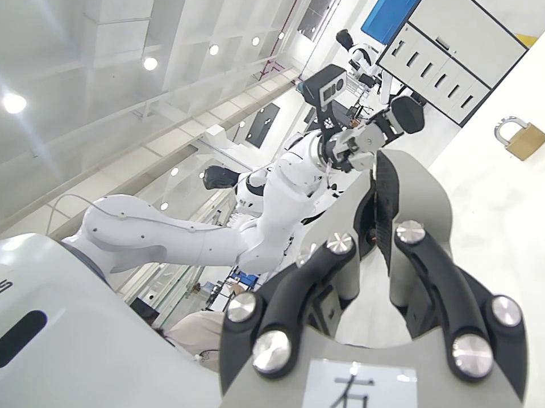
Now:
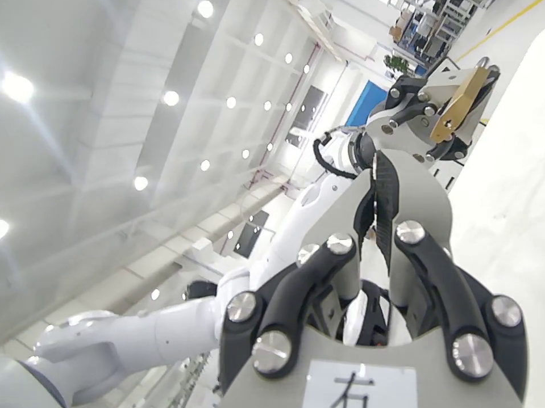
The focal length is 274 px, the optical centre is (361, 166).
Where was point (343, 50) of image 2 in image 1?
out of view
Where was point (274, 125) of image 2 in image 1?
[287, 10]
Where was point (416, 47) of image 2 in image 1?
out of view
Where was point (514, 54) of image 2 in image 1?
out of view
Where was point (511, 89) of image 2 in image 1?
out of view
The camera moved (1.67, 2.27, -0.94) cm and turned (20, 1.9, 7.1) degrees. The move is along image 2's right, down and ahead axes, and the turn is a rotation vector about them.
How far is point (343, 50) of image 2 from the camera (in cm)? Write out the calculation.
Same point in image 1: out of view, so can't triangulate
Depth by eye ≈ 673.8 cm
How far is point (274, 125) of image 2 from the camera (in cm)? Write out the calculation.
Same point in image 1: (287, 10)
Lens distortion: small
Corrected for the turn = (287, 10) rotated by (-20, -1.9, -7.1) degrees = (275, 128)
Disparity in y = 128 - 125 = 3 px, too small to triangulate
Depth by eye ≈ 687.8 cm
